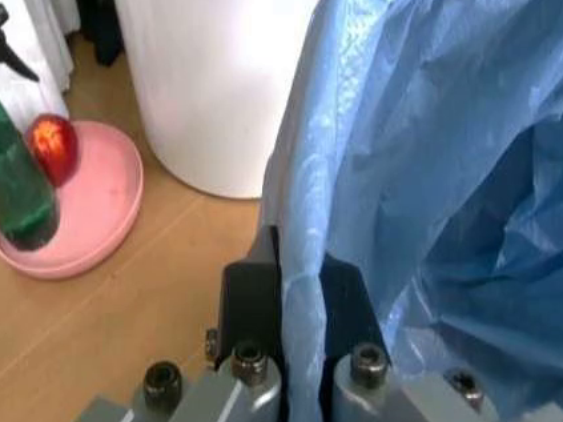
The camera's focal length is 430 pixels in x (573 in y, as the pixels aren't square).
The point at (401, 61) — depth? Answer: Approx. 0.172 m
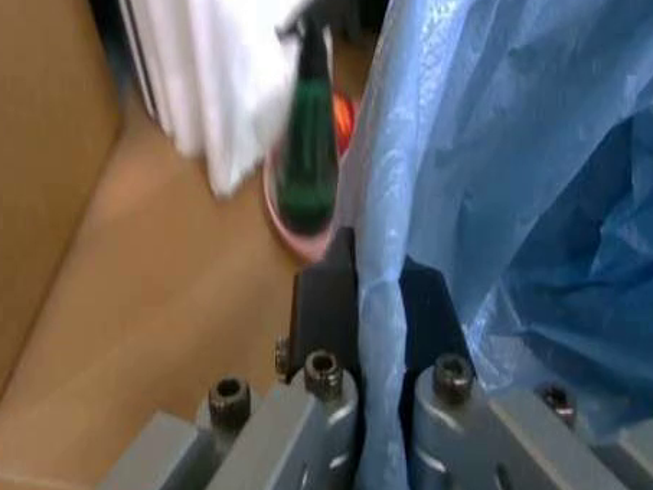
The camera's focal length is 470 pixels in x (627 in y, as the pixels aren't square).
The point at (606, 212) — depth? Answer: Approx. 0.223 m
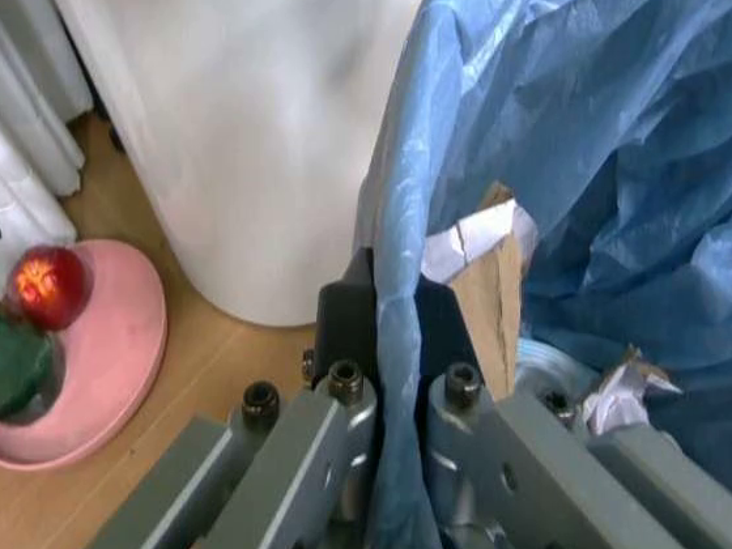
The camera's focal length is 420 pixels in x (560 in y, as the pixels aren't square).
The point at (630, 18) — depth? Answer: Approx. 0.163 m
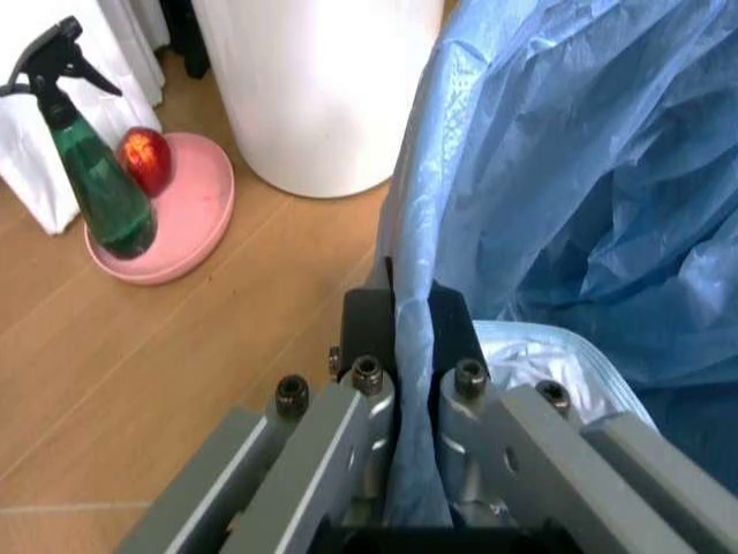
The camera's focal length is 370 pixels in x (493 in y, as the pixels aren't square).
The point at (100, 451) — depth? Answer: Approx. 0.451 m
